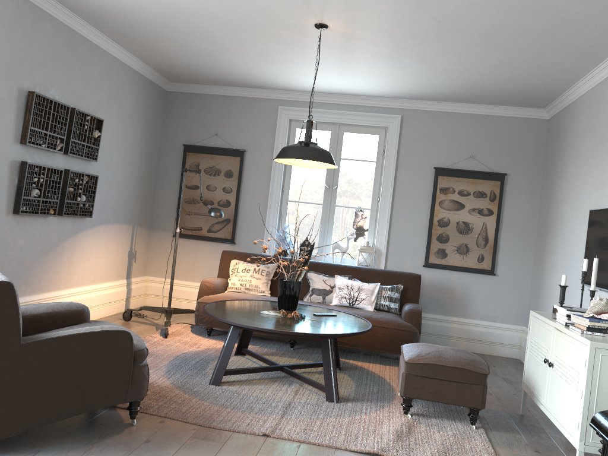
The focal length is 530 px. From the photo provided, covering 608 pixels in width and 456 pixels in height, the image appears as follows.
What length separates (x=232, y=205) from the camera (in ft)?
20.6

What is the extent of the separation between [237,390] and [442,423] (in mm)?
1371

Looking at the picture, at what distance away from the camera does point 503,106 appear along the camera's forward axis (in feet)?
19.0

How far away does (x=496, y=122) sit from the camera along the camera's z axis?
587 centimetres

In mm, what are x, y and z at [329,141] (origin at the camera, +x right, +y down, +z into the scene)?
(304, -985, 6204)

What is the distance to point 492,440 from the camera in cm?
325

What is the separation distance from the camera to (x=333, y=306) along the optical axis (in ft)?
16.7

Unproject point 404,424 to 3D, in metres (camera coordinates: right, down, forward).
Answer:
(0.62, 1.23, 3.25)

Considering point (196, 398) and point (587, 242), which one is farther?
point (587, 242)

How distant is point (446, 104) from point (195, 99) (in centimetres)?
297

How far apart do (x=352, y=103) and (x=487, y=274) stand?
2457mm

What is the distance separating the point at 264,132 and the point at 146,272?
2.25m

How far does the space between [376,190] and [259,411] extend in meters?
3.43

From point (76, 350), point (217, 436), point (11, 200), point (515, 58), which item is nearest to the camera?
point (76, 350)

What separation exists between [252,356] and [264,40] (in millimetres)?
2694

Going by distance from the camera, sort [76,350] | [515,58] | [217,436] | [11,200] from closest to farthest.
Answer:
[76,350]
[217,436]
[11,200]
[515,58]

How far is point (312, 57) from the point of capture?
16.0ft

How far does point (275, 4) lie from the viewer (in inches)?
148

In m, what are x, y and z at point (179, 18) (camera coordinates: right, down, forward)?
(-1.01, -1.67, 4.26)

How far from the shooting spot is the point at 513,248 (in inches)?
229

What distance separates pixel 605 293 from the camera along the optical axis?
12.6ft

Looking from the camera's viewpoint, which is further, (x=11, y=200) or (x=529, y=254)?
(x=529, y=254)

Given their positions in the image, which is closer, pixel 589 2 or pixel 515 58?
pixel 589 2
